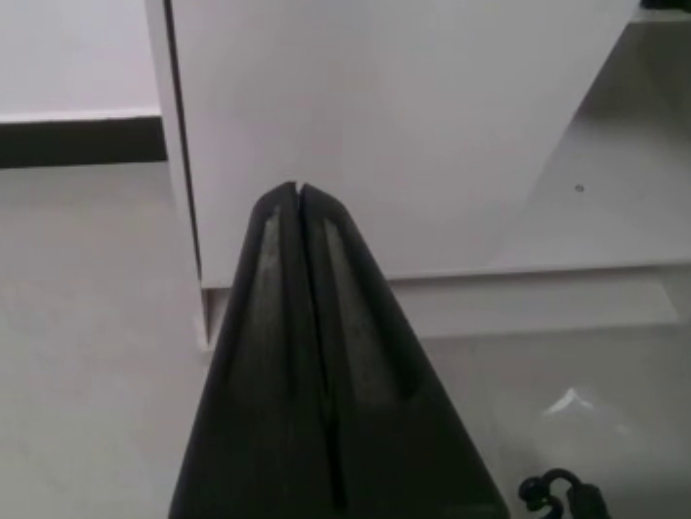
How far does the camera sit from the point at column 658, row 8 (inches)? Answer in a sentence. From the lens, the point at column 658, row 8 is about 18.5 inches away.
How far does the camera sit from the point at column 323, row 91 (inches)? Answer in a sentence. From the lens, the point at column 323, row 91 is about 15.8 inches away.
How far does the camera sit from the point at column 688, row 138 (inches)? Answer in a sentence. From the lens, the point at column 688, row 138 is about 28.8 inches away.
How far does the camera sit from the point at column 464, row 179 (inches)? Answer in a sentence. From the lens, the point at column 464, row 179 is about 19.7 inches away.
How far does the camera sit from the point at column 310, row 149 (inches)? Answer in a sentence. From the lens, the point at column 310, row 149 is about 17.5 inches away.
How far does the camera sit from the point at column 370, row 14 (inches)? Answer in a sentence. From the lens, the point at column 370, row 14 is about 14.2 inches away.
